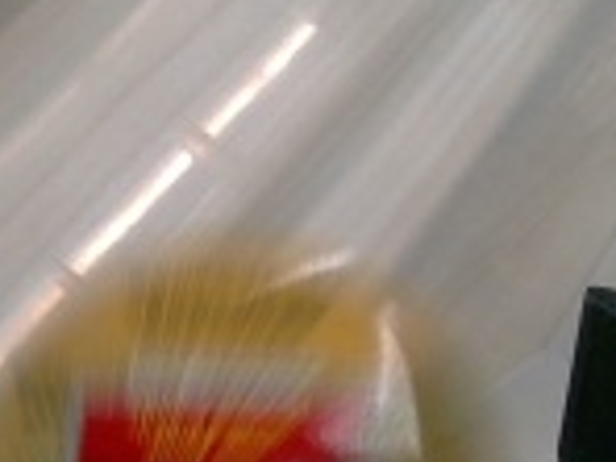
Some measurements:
the spot at pixel x=114, y=235 depth value (inches): 9.2
sensor-to-spot at pixel x=418, y=226 distance (inches): 9.9
the spot at pixel x=297, y=160 depth (inches): 10.0
the spot at pixel x=484, y=168 observed depth (inches): 10.4
the spot at pixel x=489, y=401 → the spot at pixel x=114, y=235 length (inches): 4.1
the spot at pixel x=551, y=160 z-depth (inches): 10.6
the spot at pixel x=135, y=56 distance to camera (inches): 10.2
